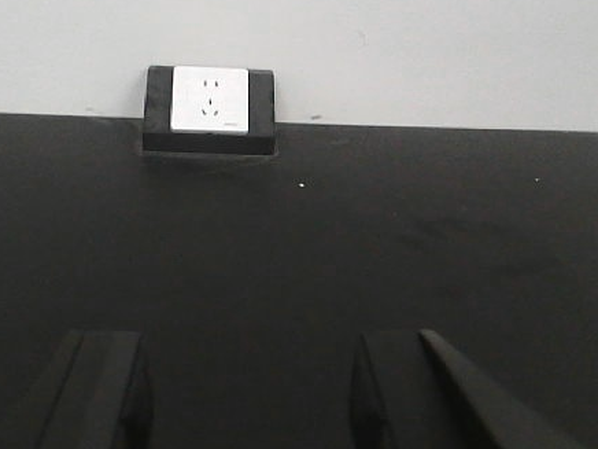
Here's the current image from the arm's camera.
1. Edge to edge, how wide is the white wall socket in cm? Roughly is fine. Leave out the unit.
9
